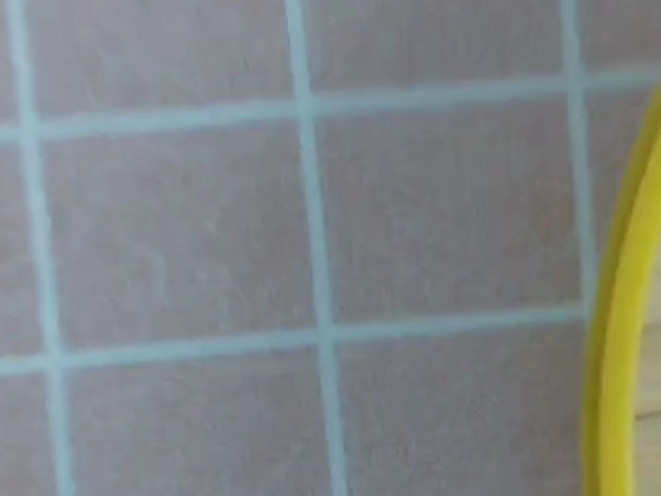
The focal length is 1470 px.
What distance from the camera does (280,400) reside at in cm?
25.7

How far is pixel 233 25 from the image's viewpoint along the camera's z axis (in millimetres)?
256

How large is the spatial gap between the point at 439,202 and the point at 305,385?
0.04 meters

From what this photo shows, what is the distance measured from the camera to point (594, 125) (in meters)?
0.25

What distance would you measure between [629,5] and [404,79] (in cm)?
3.9

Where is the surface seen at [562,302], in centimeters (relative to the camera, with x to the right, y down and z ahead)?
(3.9, 0.9, 24.9)

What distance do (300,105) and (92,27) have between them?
0.118 feet

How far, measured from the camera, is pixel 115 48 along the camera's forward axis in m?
0.26

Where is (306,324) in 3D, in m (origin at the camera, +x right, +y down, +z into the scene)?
(-0.004, 0.013, 0.256)

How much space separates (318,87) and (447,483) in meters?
0.07

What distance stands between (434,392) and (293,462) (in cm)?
2.7

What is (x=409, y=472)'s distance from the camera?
0.831 feet

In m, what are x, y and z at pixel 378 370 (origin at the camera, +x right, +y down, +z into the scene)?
(0.008, 0.021, 0.254)

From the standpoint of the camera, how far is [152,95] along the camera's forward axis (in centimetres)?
25.8

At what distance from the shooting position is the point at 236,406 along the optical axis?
0.846 ft

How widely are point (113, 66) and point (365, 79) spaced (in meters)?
0.04

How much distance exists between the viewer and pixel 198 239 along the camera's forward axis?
258 millimetres

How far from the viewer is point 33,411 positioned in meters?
0.26
